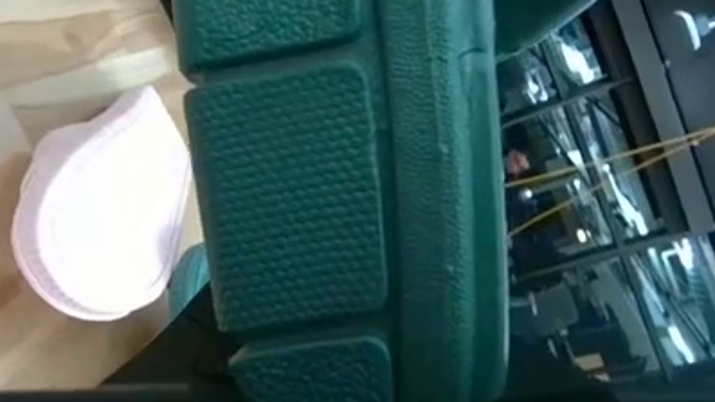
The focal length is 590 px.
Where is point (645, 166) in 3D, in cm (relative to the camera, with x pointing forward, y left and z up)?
(454.7, -205.1, 25.8)

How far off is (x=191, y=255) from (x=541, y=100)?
14.906ft

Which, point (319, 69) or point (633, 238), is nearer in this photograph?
point (319, 69)

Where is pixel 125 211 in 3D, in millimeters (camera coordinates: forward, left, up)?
(310, 129, -6)

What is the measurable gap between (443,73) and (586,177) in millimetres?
4870

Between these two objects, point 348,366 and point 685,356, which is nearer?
point 348,366

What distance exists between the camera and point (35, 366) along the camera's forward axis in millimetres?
299

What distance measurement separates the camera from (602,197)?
15.205 feet

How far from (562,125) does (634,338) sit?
1671mm

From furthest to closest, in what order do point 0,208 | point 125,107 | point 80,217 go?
point 125,107 → point 0,208 → point 80,217

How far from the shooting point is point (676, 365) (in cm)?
472.7

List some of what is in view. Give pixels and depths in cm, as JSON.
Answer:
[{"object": "ribbed sole", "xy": [274, 94], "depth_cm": 5.7}]

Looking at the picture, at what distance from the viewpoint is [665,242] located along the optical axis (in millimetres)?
4603

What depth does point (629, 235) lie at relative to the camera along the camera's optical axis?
4646 millimetres

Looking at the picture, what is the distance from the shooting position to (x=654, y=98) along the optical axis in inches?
175.60

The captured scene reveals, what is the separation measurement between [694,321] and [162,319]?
5.006 metres

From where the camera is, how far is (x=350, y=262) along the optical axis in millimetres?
59

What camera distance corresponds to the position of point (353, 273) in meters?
0.060
